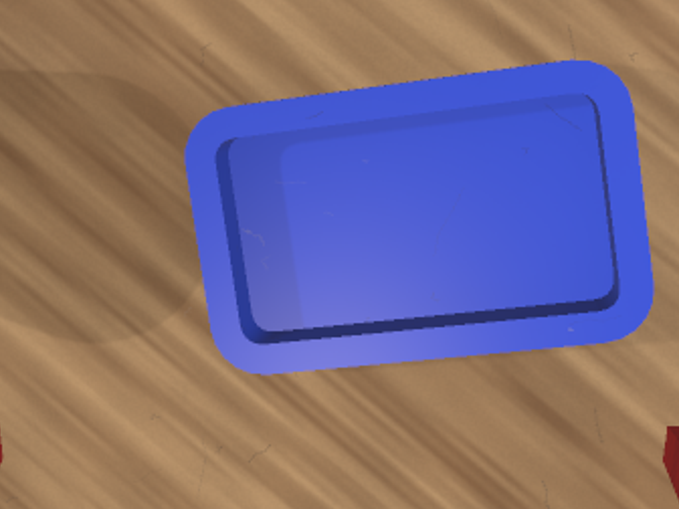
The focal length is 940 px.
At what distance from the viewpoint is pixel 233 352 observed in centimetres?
23.3

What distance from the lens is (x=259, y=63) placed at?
232mm

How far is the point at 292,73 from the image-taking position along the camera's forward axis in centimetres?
23.1

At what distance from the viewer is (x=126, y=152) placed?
24.2cm

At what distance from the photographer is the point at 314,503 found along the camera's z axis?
25.2cm

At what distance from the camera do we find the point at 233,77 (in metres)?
0.233

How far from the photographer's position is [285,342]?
0.754ft

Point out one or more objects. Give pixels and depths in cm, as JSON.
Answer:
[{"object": "tray", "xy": [423, 219], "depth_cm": 23.0}]
